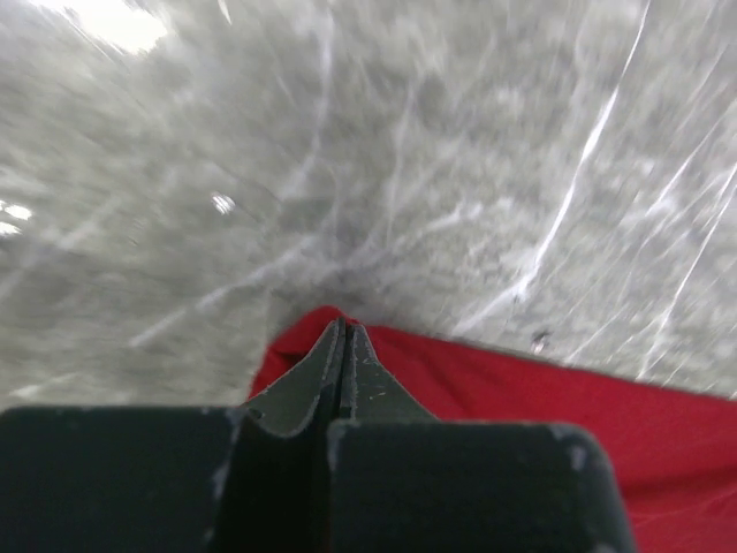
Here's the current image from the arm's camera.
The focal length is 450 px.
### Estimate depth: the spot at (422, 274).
About 20.1 centimetres.

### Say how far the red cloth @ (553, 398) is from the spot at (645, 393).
Straight line: 7.8 centimetres.

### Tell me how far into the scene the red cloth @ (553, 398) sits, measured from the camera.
26.0 centimetres, roughly.

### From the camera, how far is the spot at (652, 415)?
Roughly 29.7 centimetres.

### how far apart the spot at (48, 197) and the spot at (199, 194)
My estimate is 4.7 centimetres.

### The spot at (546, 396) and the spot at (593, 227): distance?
About 10.0 centimetres apart.

